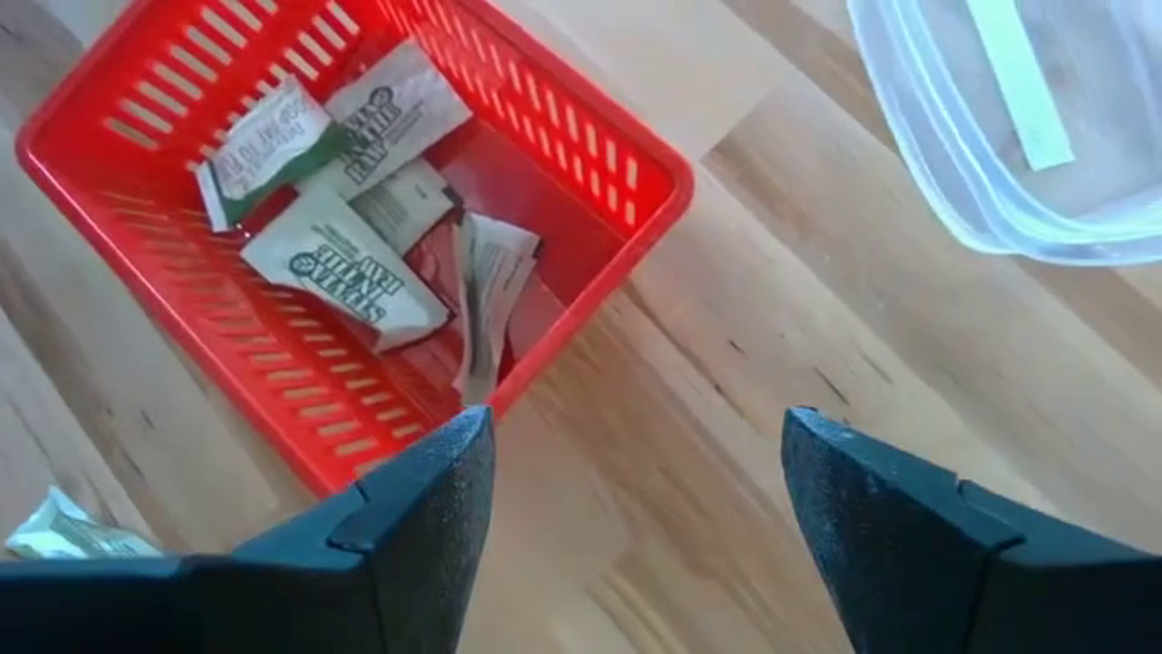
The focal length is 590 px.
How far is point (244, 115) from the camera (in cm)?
19.5
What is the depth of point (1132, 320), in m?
0.164
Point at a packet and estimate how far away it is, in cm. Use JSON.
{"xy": [316, 253], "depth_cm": 18.6}
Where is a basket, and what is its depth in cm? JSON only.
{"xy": [554, 164], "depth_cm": 19.0}
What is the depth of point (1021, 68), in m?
0.177
